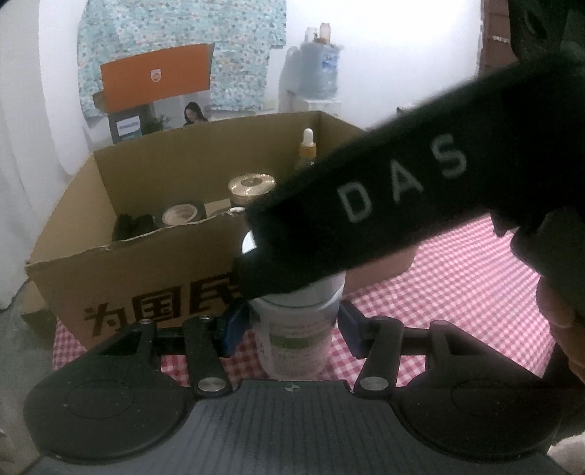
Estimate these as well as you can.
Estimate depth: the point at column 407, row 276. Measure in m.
0.256 meters
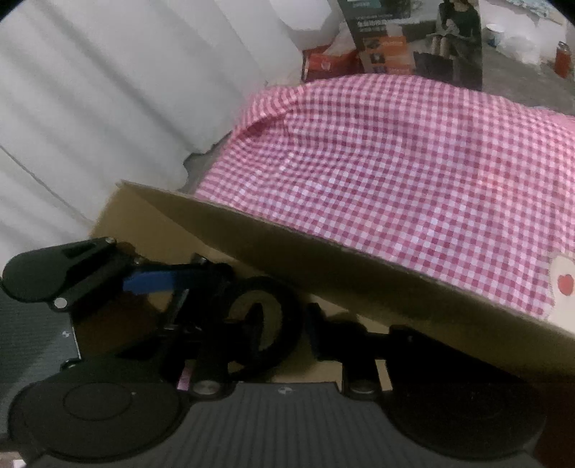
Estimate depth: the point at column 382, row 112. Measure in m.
0.193 meters
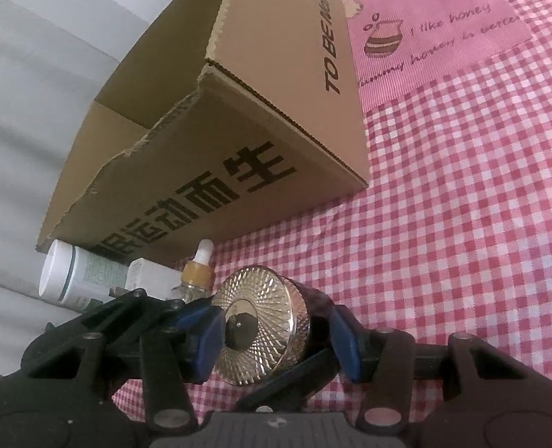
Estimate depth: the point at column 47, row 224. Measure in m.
0.317 meters
